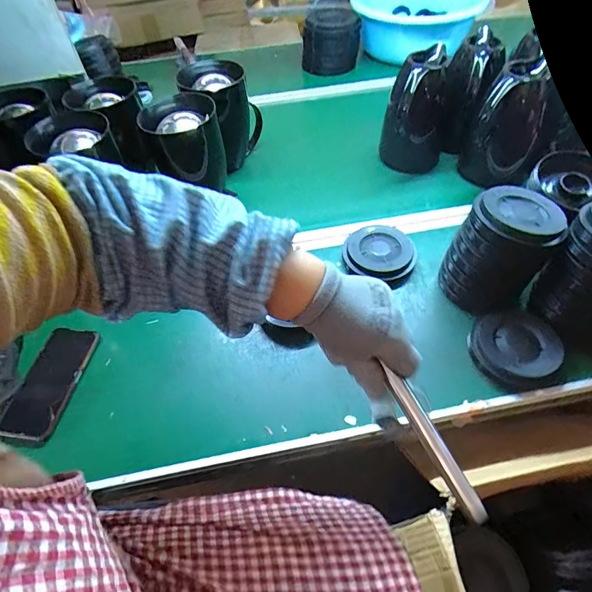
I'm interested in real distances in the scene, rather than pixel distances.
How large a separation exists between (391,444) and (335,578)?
1.091ft

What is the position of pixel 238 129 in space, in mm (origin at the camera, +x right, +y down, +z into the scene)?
(-119, -343, 815)

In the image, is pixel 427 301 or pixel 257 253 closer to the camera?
pixel 257 253

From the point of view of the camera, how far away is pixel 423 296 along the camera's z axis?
64.1 centimetres

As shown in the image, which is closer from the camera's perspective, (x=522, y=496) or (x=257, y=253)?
(x=257, y=253)

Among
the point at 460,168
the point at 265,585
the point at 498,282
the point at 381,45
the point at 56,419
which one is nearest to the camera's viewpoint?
the point at 265,585

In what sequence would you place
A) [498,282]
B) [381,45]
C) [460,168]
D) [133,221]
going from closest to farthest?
[133,221]
[498,282]
[460,168]
[381,45]

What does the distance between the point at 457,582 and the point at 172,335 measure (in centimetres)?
47.7

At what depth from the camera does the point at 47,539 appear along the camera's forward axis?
8.34 inches

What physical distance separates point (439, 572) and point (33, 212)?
530 mm

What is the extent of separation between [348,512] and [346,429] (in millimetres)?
121

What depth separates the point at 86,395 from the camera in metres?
0.56

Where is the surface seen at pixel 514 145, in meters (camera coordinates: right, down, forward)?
(0.421, -0.291, 0.764)

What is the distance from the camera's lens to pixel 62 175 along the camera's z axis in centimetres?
28.3

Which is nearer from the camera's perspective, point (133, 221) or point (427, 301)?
point (133, 221)

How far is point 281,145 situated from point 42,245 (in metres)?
0.84

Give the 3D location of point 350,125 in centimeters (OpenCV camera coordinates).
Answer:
(16.3, -51.2, 118.8)

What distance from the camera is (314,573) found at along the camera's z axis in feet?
1.09

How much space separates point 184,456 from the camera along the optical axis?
19.68 inches

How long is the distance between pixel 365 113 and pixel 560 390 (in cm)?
95.2

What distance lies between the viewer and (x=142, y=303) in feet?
1.03

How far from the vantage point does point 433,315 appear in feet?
2.04

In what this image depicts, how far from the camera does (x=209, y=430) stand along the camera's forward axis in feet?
1.74
